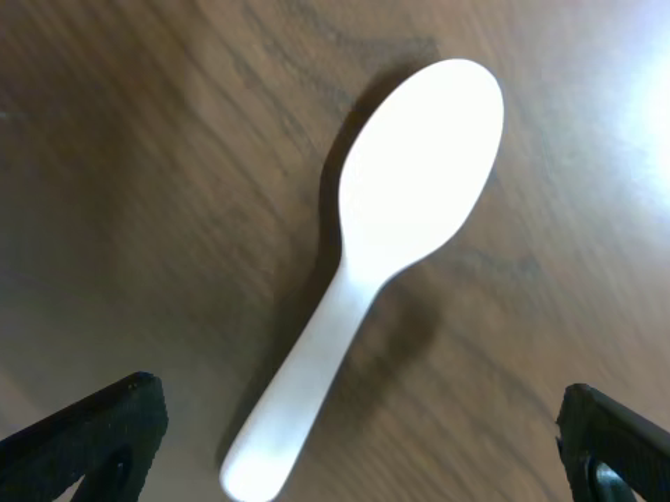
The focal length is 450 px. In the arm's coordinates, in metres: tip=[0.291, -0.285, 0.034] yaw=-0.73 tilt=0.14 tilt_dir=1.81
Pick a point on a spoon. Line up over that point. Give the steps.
Spoon: at (423, 151)
Spot straight below the gripper: (376, 315)
Error right in the picture ≈ 0.011 m
Error up in the picture ≈ 0.050 m
Picture right, in the arm's axes = (cos(yaw), sin(yaw)) = (cos(-0.73), sin(-0.73)) = (0.745, -0.667)
Picture up, in the arm's axes = (-sin(yaw), cos(yaw)) = (0.667, 0.745)
Move = error right * picture right + error up * picture up = 0.011 * (0.745, -0.667) + 0.050 * (0.667, 0.745) = (0.042, 0.030) m
Goal = tip + move = (0.291, -0.285) + (0.042, 0.030) = (0.333, -0.255) m
Distance to move = sqrt(0.042^2 + 0.030^2) = 0.052 m
Lined up to begin with (within 0.02 m)? 0.052 >= 0.02, so no
